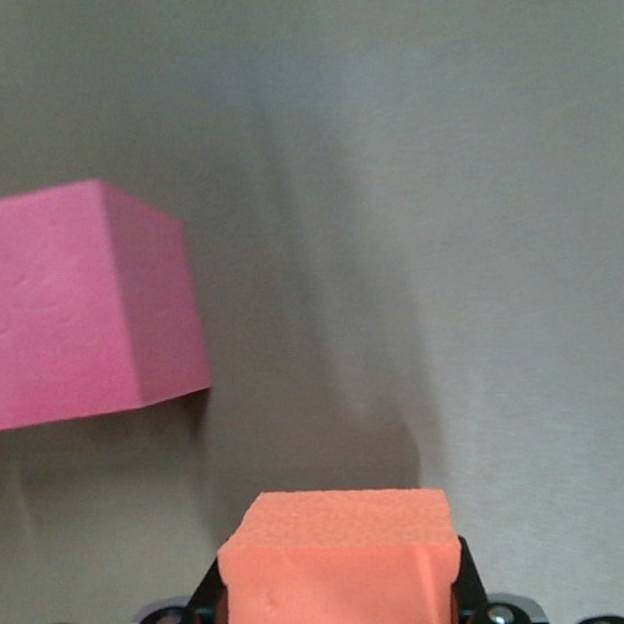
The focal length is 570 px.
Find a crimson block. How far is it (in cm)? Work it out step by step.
Position in the image: (53, 309)
Edges: (25, 194), (63, 418)
Apparent size = √((63 − 25)² + (418 − 194)²) = 227 px
Real size ≈ 5.8 cm
Depth = focal length × real size ÷ apparent size = 570 × 5.8 ÷ 227 = 14.6 cm
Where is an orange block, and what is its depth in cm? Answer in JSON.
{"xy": [339, 593], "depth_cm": 12.3}
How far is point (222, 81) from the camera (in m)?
0.200
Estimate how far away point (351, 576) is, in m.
0.123
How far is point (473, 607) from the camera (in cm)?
12.0
